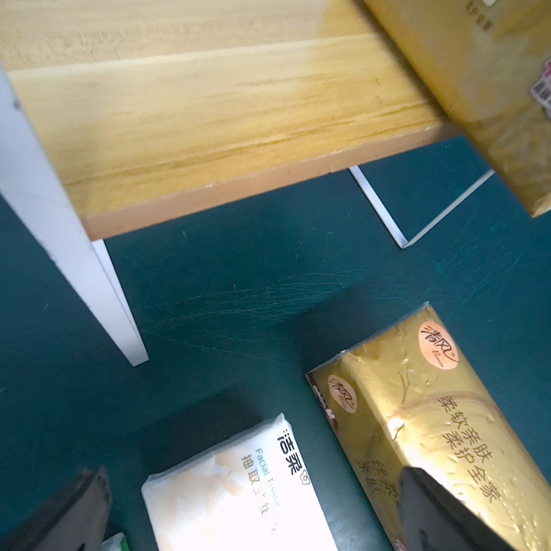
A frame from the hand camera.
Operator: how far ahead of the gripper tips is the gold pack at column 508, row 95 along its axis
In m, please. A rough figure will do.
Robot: Roughly 0.06m.
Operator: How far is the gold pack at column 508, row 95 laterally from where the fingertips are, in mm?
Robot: Right 91mm.
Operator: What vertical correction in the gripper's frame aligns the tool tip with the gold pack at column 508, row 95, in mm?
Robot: Up 96mm.
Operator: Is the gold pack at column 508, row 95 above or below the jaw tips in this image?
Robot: Above.
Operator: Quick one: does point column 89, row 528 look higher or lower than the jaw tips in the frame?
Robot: Lower.
